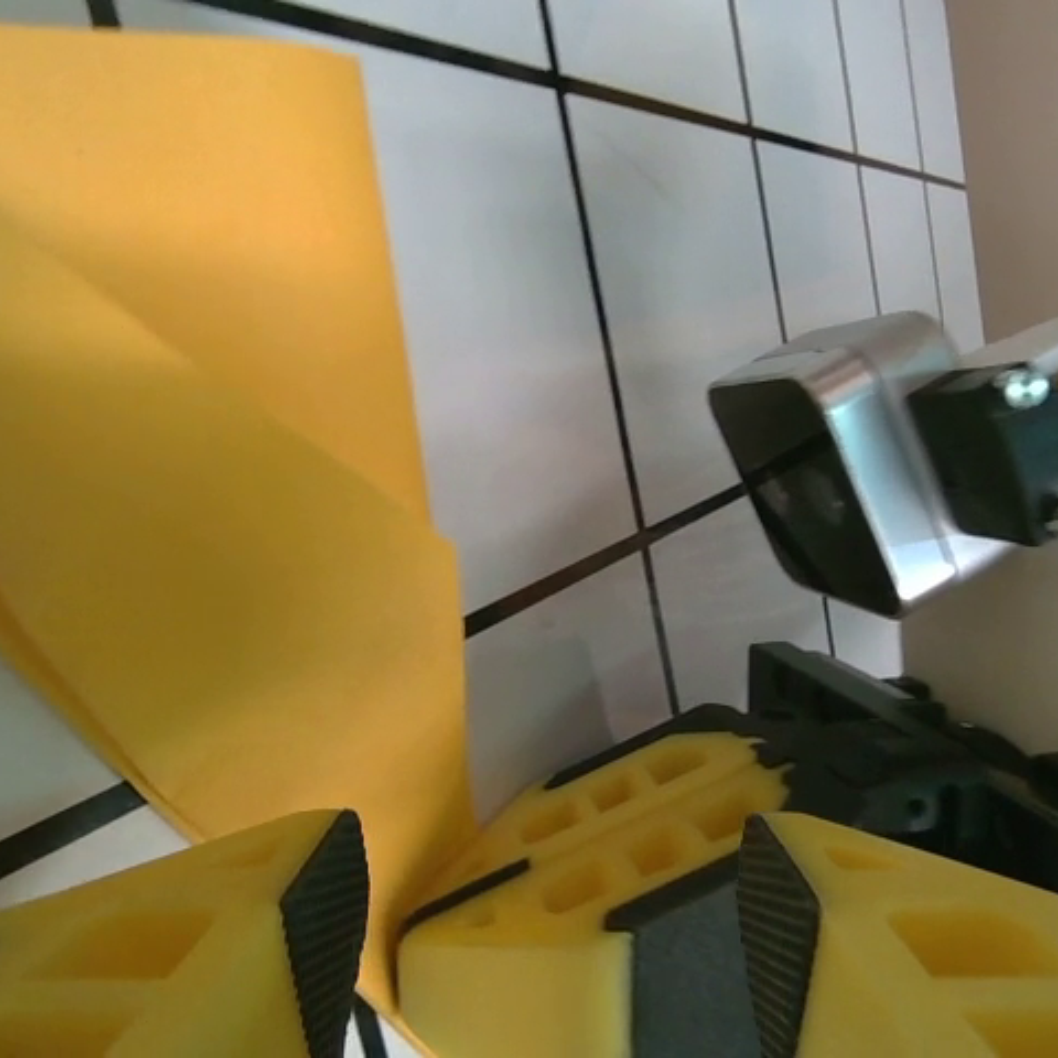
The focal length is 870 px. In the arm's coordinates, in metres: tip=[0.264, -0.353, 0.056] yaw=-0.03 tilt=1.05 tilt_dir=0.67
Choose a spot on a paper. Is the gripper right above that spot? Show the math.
Paper: pixel (148, 441)
Going straight down, the gripper lands at: (312, 809)
Offset right in the picture ≈ -0.028 m
Offset up in the picture ≈ 0.045 m
Picture right, in the arm's axes = (cos(yaw), sin(yaw)) = (cos(-0.03), sin(-0.03)) = (1.000, -0.030)
Picture up, in the arm's axes = (-sin(yaw), cos(yaw)) = (0.030, 1.000)
Move = offset right × picture right + offset up × picture up = -0.028 × (1.000, -0.030) + 0.045 × (0.030, 1.000) = (-0.027, 0.046) m
Goal = tip + move = (0.264, -0.353) + (-0.027, 0.046) = (0.237, -0.307) m
Distance to move = √((-0.027)² + 0.046²) = 0.053 m
Lined up (within 0.02 m)? 0.053 ≥ 0.02, so no
